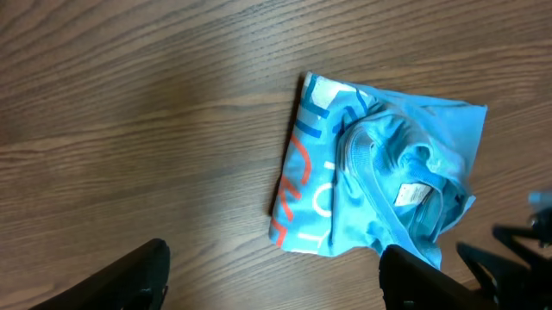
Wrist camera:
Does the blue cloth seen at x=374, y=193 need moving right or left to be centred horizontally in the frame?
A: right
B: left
B
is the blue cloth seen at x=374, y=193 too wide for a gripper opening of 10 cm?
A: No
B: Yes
B
